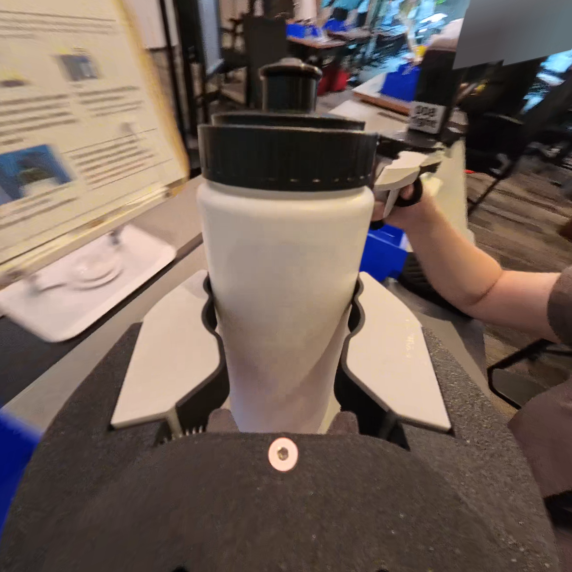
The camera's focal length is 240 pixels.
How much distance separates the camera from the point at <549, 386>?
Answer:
Approximately 49.1 in.
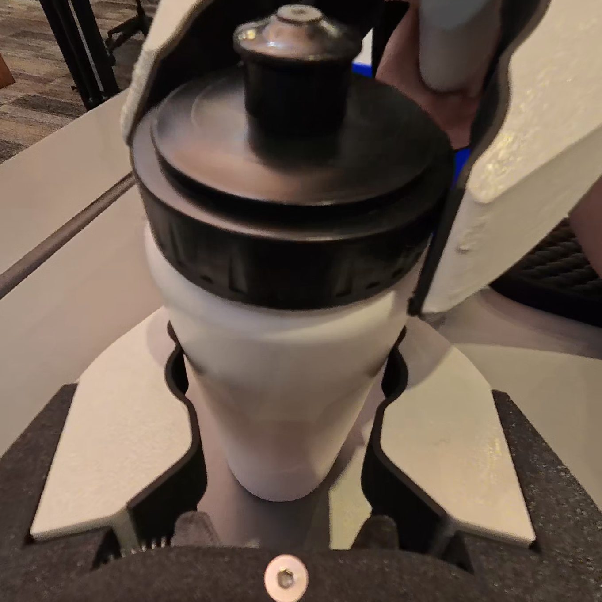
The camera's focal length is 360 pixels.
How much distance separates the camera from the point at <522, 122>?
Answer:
Approximately 2.4 in.
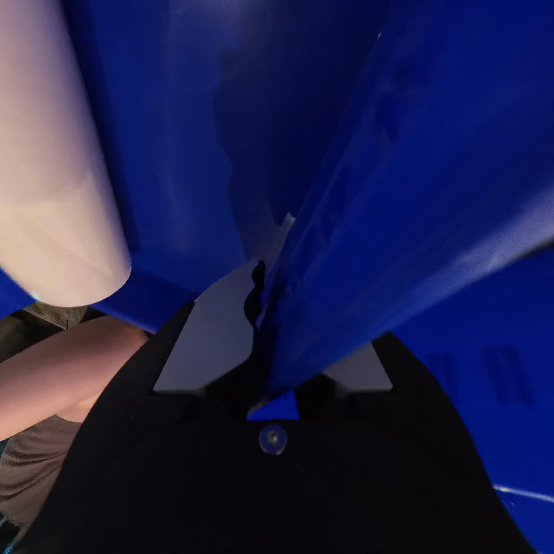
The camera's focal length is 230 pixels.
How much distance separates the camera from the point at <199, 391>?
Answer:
Approximately 2.5 in.
